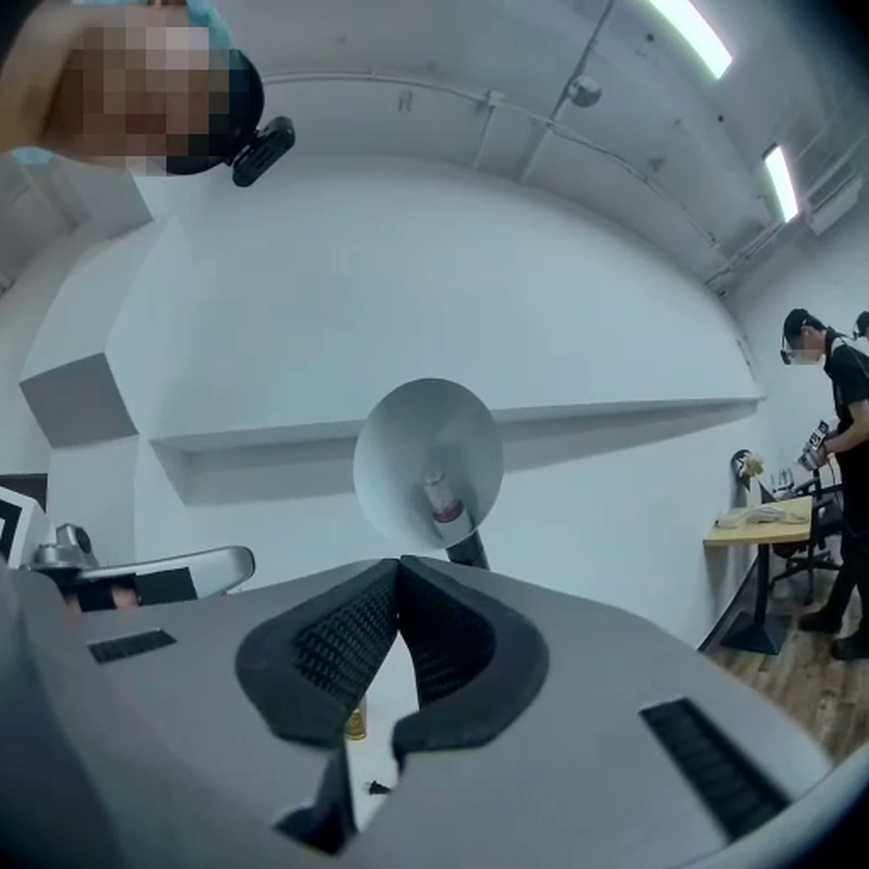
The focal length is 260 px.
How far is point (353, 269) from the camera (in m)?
0.693
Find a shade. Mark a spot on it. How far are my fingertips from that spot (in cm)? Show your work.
Where the fingertips would meet: pixel (388, 549), depth ~ 10.7 cm
Shade: pixel (428, 448), depth ~ 26.5 cm
Ahead = object depth - fingertip depth = 26.5 - 10.7 = 15.8 cm
Right of the fingertips ~ 3.2 cm
Down from the fingertips ~ -3.2 cm
Total distance = sqrt(ahead**2 + right**2 + down**2) = sqrt(15.8**2 + 3.2**2 + (-3.2)**2) = 16.4 cm
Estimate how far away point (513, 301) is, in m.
0.769
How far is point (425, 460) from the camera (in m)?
0.266
